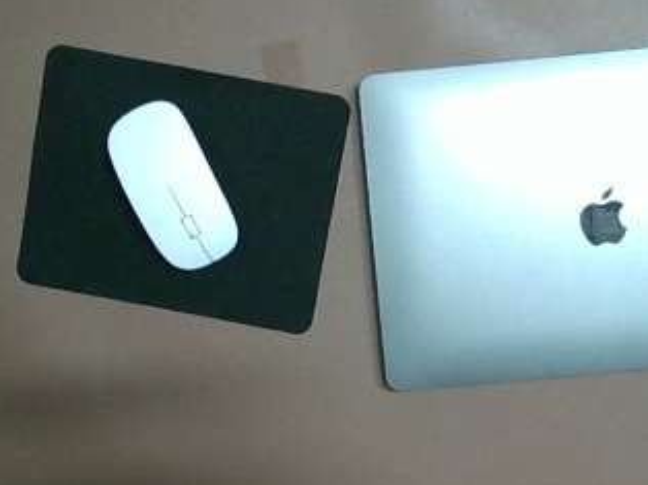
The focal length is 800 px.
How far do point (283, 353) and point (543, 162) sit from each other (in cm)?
21.7

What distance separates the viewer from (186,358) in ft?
1.820

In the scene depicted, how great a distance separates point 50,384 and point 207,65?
0.246 metres

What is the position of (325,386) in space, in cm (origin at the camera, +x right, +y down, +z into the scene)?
(0.1, 10.1, 54.9)

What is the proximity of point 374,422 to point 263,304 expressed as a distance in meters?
0.113

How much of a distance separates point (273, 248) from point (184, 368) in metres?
0.104

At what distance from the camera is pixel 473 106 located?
1.745ft

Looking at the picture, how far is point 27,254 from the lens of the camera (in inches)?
21.98

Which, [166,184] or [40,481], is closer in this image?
[166,184]

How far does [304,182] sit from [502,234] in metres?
0.137

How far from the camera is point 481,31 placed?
53.5cm

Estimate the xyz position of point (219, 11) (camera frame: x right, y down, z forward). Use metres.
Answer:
(-0.068, -0.151, 0.545)

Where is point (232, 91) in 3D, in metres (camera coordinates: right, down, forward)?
(-0.061, -0.099, 0.546)

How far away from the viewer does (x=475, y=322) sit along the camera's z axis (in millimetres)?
536

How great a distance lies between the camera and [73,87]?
552 mm

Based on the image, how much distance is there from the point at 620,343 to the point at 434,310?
0.128 metres

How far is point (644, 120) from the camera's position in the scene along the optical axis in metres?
0.526

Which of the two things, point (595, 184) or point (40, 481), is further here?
point (40, 481)

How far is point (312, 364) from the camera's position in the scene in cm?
55.0

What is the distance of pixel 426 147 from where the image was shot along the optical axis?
534 mm
